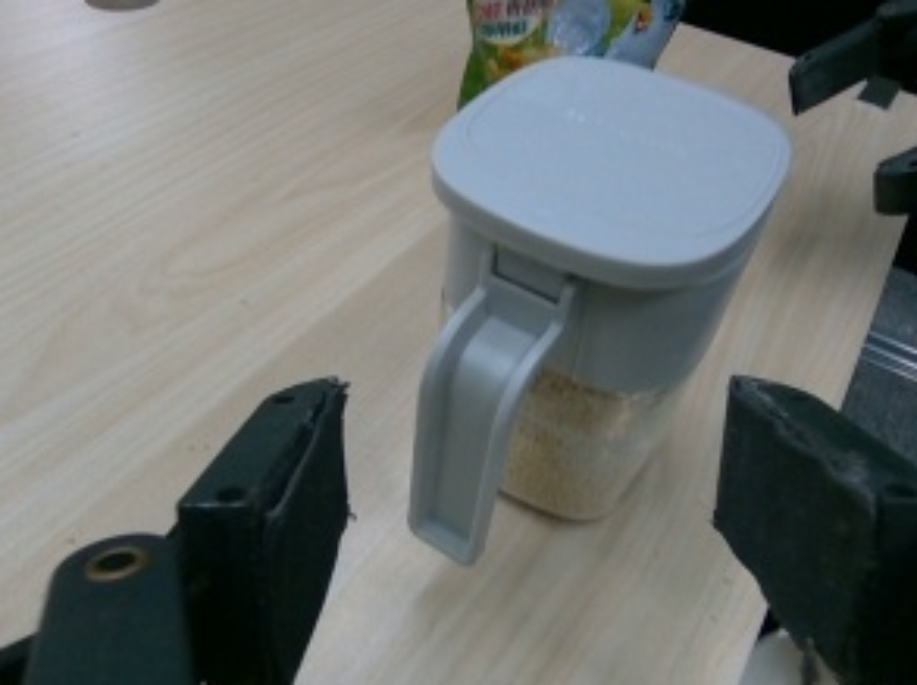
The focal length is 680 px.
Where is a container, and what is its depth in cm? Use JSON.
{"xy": [608, 170], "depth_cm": 15.7}
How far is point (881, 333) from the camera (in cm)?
138.4
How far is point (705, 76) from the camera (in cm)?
46.5
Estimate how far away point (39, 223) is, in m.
0.293
